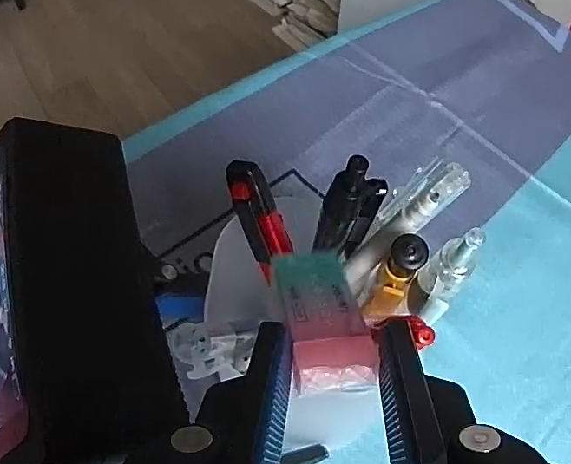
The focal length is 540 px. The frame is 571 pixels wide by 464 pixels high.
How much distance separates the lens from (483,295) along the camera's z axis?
26.8 cm

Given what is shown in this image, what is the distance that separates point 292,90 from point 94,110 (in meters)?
0.828

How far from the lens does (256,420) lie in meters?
0.085

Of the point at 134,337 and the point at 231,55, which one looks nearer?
the point at 134,337

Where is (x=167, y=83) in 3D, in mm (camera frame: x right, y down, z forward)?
(-257, -314, 1102)

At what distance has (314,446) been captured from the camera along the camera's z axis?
0.665 feet

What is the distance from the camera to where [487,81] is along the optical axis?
0.363 m

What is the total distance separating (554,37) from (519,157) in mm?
168

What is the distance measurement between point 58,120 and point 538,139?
972 mm

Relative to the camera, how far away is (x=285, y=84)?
35.1cm

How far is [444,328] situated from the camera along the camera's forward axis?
258 mm

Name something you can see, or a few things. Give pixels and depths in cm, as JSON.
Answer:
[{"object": "wrapped eraser", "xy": [329, 310], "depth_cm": 11.9}]

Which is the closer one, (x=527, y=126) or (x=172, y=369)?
(x=172, y=369)

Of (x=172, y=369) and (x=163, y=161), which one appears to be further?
(x=163, y=161)

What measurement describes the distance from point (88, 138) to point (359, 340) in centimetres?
7.9

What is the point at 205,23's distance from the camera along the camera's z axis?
1.221 meters

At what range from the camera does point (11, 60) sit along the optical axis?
1.150 m

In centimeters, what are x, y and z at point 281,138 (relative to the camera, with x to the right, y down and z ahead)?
(-0.3, -5.7, 32.5)
